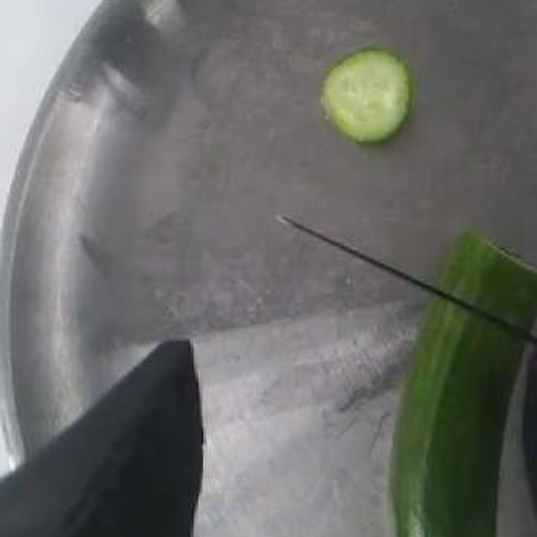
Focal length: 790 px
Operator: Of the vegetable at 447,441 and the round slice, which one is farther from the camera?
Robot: the round slice
